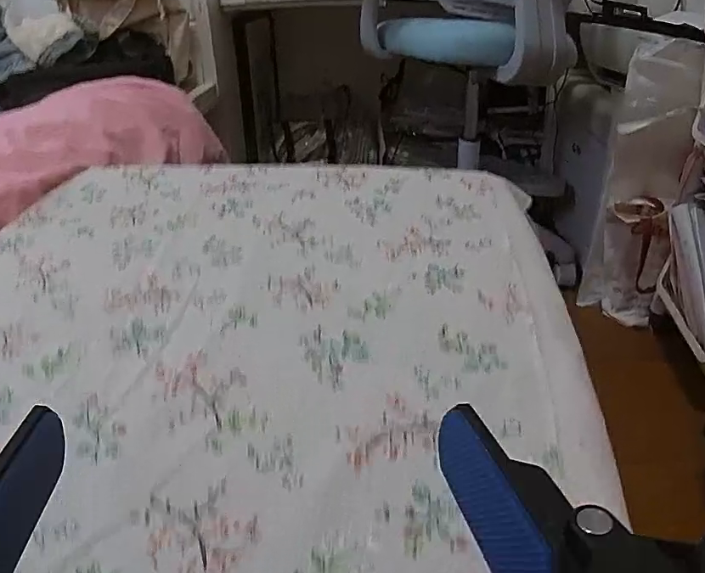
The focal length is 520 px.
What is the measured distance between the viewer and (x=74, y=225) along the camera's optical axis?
1.481ft

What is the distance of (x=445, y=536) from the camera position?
0.201m

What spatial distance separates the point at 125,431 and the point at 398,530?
147mm

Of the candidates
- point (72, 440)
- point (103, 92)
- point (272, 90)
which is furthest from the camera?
point (272, 90)

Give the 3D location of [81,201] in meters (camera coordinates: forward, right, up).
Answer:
(0.495, -0.283, 0.090)

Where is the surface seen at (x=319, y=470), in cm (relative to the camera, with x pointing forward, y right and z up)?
(23.3, -1.3, -8.6)

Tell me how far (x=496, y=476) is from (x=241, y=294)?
293 millimetres

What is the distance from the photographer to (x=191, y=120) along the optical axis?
831 millimetres

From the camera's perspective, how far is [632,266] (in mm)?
967

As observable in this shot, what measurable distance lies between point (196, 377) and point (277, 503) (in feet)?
0.331

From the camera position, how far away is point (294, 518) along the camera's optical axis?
20.9cm

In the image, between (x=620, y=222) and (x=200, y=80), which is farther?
(x=200, y=80)

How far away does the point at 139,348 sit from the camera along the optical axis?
1.003 ft

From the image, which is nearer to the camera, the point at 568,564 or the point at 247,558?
the point at 568,564

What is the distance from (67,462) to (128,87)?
744mm

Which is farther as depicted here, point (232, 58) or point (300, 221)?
point (232, 58)

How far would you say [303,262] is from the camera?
0.398 m

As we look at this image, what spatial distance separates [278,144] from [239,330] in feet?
4.322

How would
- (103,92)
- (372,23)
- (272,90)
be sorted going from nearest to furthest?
(103,92), (372,23), (272,90)

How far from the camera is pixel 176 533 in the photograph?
19.7 cm

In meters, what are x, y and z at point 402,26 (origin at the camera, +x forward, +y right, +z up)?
(0.905, 0.111, 0.486)

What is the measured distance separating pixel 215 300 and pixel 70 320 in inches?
4.14

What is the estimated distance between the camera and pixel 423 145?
1507 millimetres
